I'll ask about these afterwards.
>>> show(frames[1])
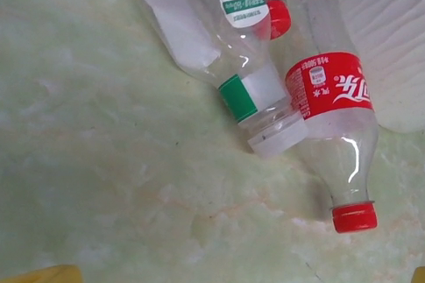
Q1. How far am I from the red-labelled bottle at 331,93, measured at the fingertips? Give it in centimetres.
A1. 17.7 cm

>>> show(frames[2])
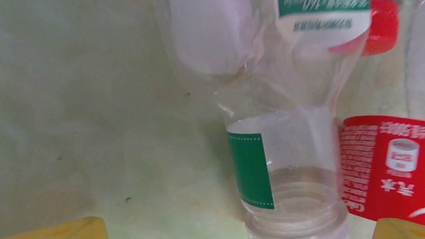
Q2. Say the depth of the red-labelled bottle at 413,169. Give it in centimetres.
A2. 11.8 cm

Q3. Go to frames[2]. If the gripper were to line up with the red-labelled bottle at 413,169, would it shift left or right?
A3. right

